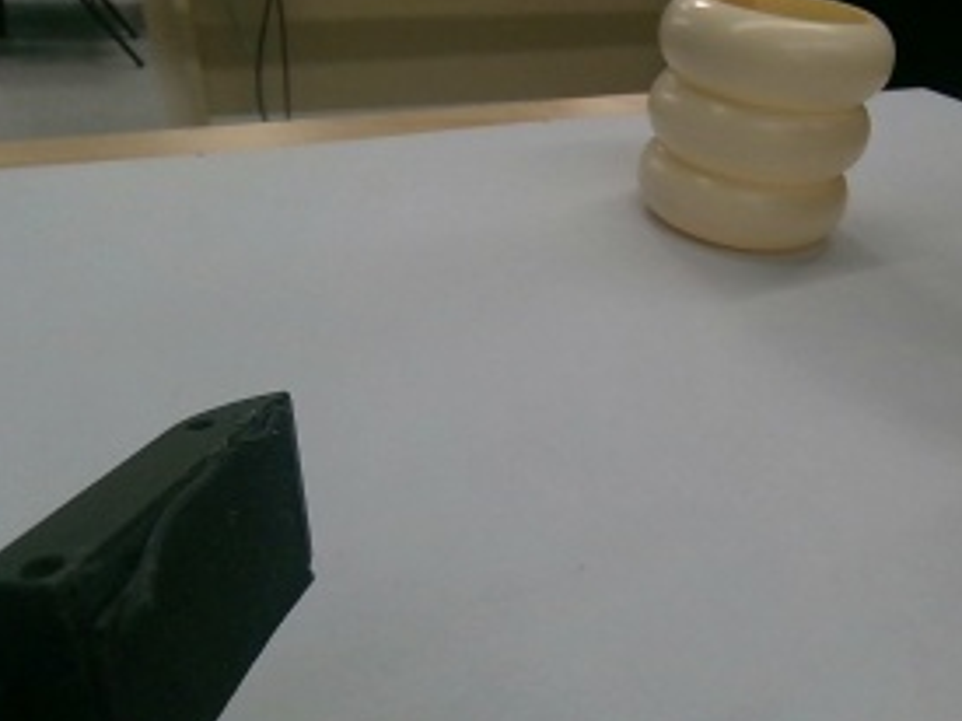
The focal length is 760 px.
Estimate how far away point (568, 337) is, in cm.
27.8
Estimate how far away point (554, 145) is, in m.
0.446
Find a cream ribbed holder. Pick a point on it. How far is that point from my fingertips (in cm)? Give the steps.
Where the fingertips would meet: at (665, 419), depth ≈ 11.2 cm
Cream ribbed holder: at (781, 57), depth ≈ 30.1 cm
Forward = object depth - fingertip depth = 30.1 - 11.2 = 18.9 cm
Right of the fingertips ≈ 6.3 cm
Down from the fingertips ≈ -14.1 cm
Straight-line distance = √(forward² + right² + down²) = √(18.9² + 6.3² + (-14.1)²) = 24.4 cm
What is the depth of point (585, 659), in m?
0.172
